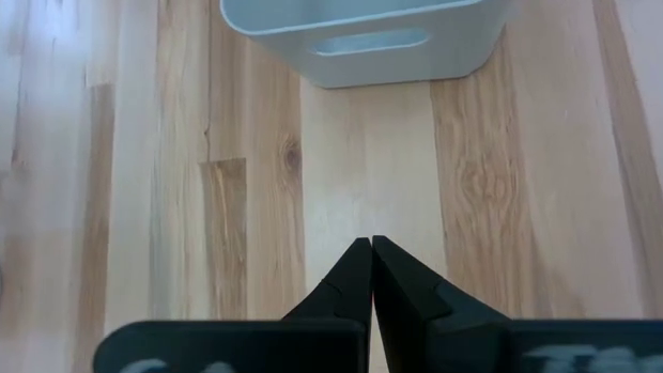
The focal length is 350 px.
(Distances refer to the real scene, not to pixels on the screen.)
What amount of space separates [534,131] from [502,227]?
5.6cm

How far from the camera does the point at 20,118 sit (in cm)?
33.9

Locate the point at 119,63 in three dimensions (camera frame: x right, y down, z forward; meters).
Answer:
(-0.185, -0.107, 0.304)

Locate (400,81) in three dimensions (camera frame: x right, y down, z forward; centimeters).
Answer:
(4.2, -6.4, 21.3)

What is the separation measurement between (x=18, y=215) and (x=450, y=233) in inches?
14.94

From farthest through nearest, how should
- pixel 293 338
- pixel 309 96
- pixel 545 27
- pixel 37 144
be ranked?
pixel 37 144 > pixel 309 96 > pixel 545 27 > pixel 293 338

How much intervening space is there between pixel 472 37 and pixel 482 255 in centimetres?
11.3

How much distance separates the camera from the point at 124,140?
29.0cm

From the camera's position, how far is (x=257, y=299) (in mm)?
231

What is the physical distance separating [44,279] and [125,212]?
10.5 centimetres

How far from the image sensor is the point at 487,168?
0.638ft

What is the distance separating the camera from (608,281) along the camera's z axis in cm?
16.9

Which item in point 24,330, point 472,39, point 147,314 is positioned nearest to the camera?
point 472,39

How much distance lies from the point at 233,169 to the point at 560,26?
222 millimetres

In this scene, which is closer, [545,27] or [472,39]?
[472,39]

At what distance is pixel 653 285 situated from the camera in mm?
163

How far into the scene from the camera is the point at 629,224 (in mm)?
169

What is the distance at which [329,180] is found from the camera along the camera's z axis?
0.225 m

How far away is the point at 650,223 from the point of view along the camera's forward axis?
0.545ft

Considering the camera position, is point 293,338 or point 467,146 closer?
point 293,338

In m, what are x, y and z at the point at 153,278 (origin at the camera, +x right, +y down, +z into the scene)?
(-0.135, 0.070, 0.262)

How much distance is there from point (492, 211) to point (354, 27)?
12.2 centimetres

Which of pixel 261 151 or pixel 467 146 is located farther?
pixel 261 151
